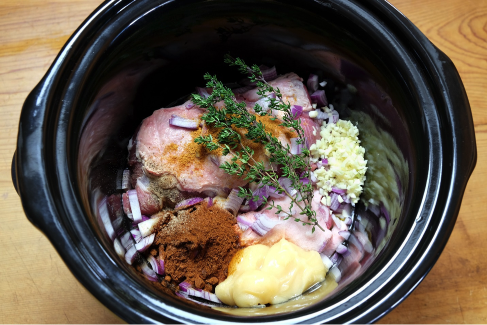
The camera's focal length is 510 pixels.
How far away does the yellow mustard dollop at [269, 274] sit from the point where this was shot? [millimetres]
291 mm
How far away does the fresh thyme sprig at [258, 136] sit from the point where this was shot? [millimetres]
298 mm
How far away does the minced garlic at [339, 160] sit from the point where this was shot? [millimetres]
322 mm
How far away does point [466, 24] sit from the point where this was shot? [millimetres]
356 mm
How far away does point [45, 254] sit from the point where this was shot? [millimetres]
326 mm
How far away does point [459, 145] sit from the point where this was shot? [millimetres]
259 mm
